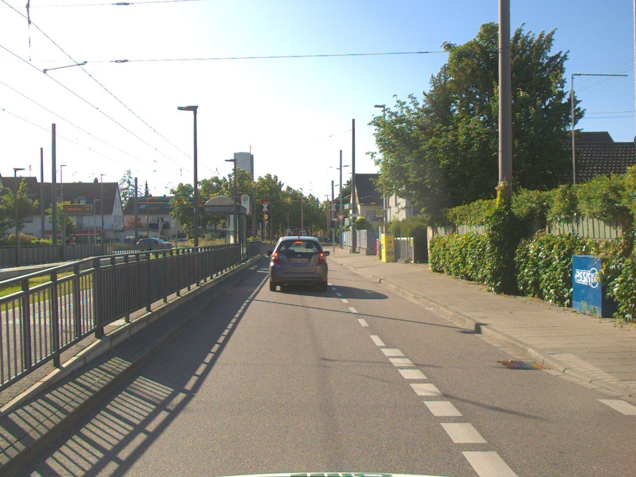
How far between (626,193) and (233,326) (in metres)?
6.64

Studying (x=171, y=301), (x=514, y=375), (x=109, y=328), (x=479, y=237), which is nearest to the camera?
(x=514, y=375)

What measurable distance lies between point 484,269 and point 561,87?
7.82 metres

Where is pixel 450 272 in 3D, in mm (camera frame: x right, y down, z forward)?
(4713, 1136, 22841)

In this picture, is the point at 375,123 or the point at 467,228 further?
the point at 375,123

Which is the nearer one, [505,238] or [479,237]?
[505,238]

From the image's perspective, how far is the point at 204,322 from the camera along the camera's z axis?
11287mm

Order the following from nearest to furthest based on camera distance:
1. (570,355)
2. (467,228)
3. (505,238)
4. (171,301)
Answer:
(570,355)
(171,301)
(505,238)
(467,228)

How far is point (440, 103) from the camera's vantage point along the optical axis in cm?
2541

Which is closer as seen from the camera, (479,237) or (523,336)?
(523,336)

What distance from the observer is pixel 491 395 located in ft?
20.9

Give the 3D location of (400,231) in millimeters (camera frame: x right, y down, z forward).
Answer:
(4641, -374, 36436)

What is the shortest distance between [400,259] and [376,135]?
1033 centimetres

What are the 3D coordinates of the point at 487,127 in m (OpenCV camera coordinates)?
(6.69, -4.20, 25.44)

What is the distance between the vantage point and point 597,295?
37.7ft

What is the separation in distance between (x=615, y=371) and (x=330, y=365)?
10.6ft

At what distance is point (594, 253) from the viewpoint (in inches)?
478

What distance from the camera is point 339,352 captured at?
8555mm

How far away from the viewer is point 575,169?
25050 mm

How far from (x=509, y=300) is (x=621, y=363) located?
642 cm

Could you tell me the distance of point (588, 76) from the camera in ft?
48.1

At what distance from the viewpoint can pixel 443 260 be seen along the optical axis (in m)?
23.0

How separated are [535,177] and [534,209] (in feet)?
30.4
